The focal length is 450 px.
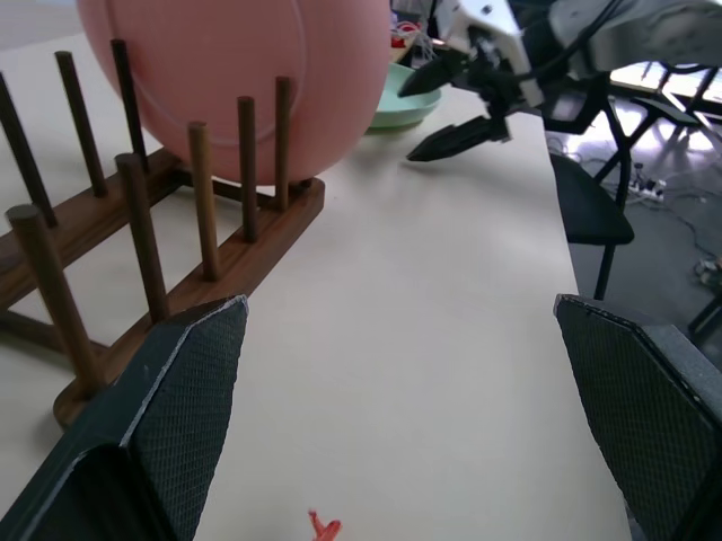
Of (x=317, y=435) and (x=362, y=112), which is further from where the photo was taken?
(x=362, y=112)

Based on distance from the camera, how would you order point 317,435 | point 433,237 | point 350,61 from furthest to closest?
point 433,237 > point 350,61 > point 317,435

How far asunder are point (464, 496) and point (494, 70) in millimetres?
300

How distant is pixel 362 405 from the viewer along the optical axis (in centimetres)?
19.3

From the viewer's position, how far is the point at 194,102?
269mm

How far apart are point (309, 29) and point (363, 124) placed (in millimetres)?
63

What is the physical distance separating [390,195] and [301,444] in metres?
0.217

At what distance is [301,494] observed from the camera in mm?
160

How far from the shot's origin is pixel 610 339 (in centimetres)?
8.0

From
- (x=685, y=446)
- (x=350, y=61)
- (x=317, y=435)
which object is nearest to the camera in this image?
(x=685, y=446)

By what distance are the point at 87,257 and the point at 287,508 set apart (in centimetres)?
18.2

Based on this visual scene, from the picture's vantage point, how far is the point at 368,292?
0.252m

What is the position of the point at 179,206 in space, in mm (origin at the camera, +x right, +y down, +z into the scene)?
(-120, -44, 294)

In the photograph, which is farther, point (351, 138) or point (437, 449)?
point (351, 138)

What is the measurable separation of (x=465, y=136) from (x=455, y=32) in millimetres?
83

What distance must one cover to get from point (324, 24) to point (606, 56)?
0.775 ft

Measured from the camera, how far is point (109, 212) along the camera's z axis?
0.264 meters

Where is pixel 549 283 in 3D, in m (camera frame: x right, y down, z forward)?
(0.120, 0.007, 0.283)

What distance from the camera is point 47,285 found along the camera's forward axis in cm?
13.4

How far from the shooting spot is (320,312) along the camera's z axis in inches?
9.22

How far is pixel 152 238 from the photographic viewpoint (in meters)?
0.169

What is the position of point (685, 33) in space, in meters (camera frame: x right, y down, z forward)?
(0.230, -0.171, 0.313)
